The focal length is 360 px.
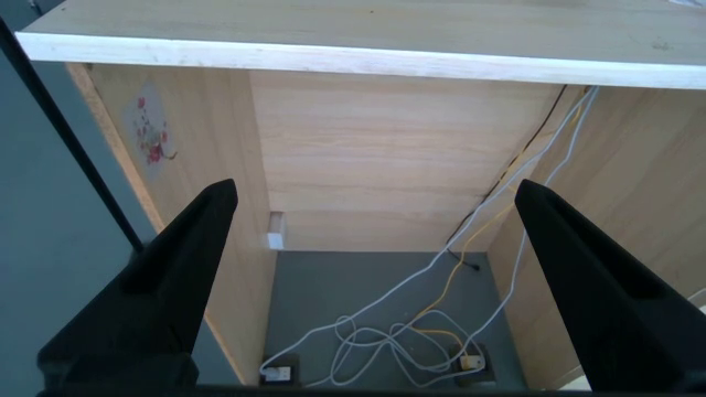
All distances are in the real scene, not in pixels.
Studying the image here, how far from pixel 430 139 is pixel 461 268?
20.48 inches

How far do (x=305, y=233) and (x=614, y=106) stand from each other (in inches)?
33.55

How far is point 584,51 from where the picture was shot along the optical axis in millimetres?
254

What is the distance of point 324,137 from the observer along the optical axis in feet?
2.980

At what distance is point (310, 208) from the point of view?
109.7cm

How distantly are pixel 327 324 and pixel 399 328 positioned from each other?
8.49 inches

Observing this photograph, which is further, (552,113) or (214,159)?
(552,113)

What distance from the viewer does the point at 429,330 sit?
3.636ft

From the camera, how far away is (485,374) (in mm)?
1048

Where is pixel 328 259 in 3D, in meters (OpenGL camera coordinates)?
(-0.090, -0.187, -1.234)

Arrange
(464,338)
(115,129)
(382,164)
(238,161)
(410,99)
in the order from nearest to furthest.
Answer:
(115,129), (238,161), (410,99), (382,164), (464,338)

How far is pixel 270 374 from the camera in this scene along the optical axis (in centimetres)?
100.2

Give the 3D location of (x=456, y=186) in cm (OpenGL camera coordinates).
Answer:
(28.2, 4.6, -104.9)

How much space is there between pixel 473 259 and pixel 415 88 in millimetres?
684

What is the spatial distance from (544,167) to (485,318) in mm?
490

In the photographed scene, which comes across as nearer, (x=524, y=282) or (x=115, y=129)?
(x=115, y=129)

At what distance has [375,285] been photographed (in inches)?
46.84

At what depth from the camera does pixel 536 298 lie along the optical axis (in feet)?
3.320

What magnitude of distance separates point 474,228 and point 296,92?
710 millimetres

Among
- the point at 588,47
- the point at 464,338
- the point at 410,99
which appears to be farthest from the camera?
the point at 464,338

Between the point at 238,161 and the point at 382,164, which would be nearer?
the point at 238,161

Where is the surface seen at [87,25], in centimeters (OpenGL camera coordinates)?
(-17.1, 11.3, -23.8)

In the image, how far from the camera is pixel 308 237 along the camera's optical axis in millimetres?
1199
